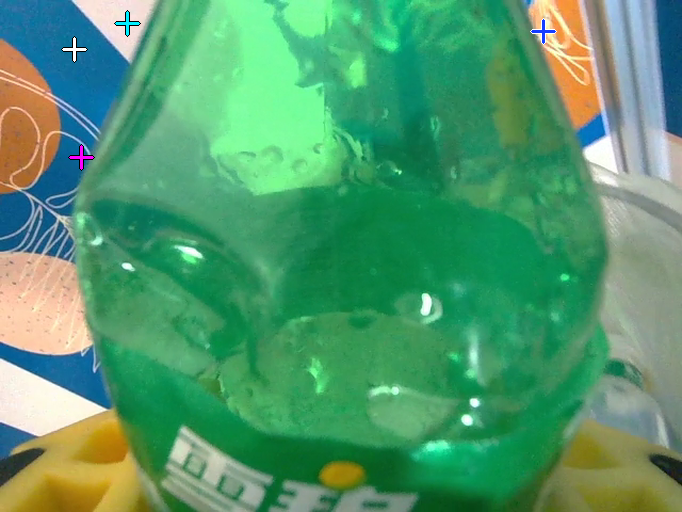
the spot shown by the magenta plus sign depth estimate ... 40.9 centimeters
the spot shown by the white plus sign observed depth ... 35.5 centimeters
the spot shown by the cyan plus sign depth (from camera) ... 35.0 centimeters
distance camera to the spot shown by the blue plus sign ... 40.3 centimeters
